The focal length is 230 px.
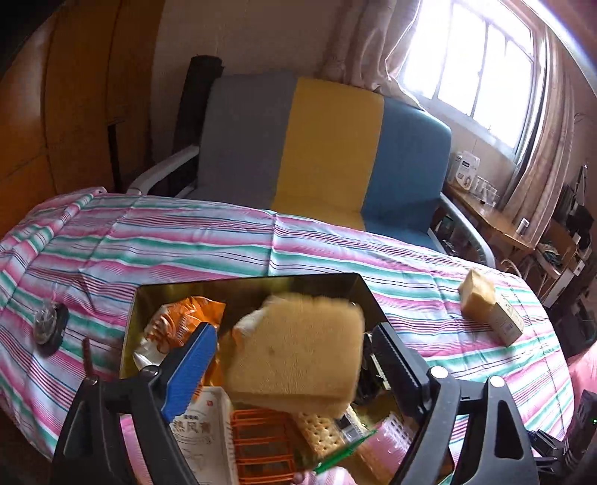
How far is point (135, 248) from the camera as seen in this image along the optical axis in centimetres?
32.1

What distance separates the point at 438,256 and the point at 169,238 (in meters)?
0.560

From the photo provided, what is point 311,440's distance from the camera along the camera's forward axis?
0.445 ft

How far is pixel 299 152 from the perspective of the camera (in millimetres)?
849

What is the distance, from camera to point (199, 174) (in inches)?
36.31

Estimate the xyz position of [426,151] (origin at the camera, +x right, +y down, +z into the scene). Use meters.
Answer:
(0.584, -0.481, 0.800)

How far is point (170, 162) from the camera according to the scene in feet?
2.289

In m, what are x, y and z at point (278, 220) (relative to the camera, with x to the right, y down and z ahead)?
(-0.029, -0.078, 0.438)

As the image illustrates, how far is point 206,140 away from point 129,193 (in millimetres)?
472

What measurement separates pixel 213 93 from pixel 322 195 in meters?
0.676

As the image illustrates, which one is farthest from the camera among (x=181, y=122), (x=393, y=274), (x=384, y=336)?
(x=181, y=122)

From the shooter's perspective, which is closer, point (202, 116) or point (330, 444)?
point (330, 444)

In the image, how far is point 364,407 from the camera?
19.9 centimetres

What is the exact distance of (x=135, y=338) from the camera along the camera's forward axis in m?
0.179

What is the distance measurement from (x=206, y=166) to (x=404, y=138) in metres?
0.867

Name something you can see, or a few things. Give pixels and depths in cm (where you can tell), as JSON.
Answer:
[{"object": "sponge", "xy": [299, 351]}, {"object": "box", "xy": [246, 285], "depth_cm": 25.1}]

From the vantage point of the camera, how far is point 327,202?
939 mm

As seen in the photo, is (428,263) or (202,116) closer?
(428,263)
